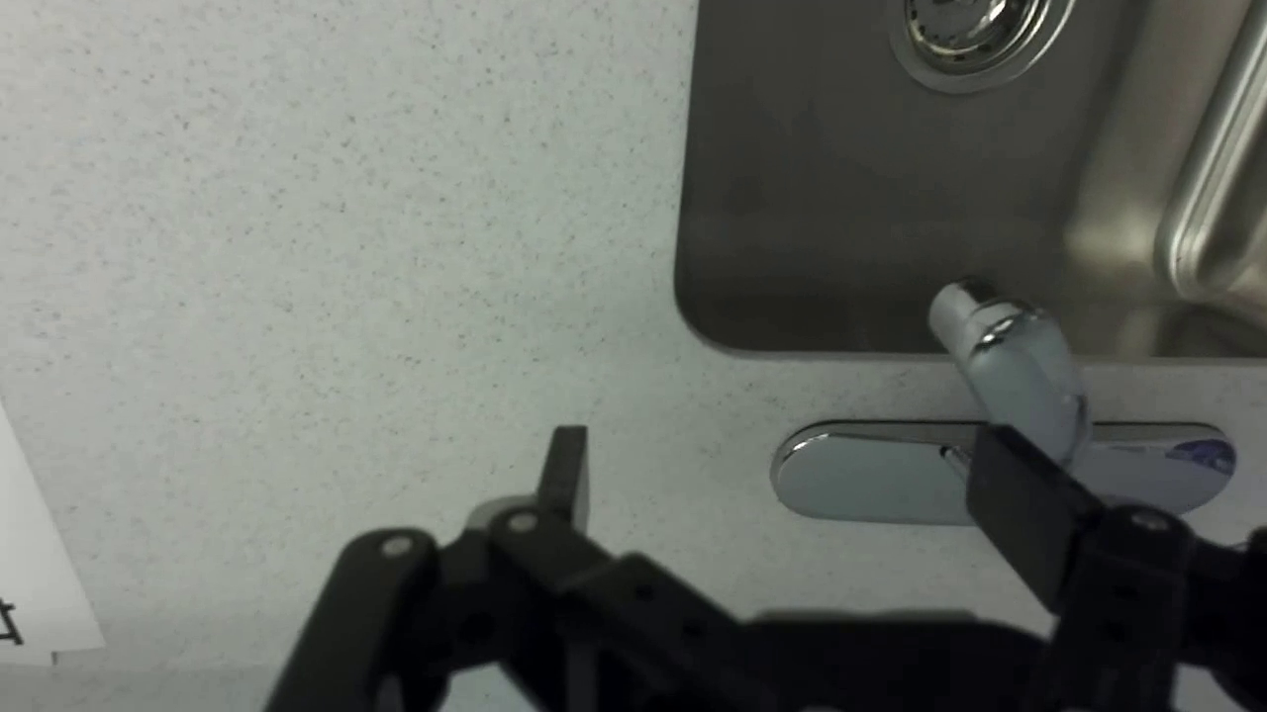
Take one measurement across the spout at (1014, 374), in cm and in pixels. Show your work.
Actual size ≈ 2.6 cm
Opposite edges: (975, 399), (1066, 342)
Size in pixels = sqrt((1066 - 975)^2 + (399 - 342)^2) = 107 px
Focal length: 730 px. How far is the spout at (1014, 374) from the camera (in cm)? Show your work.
Depth = focal length * actual size / size in pixels = 730 * 2.6 / 107 = 17.7 cm
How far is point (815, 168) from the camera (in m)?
0.46
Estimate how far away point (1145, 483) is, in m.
0.39
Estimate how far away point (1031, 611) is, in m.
0.46
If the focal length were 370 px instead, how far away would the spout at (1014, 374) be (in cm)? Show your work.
Depth = focal length * actual size / size in pixels = 370 * 2.6 / 107 = 9.0 cm
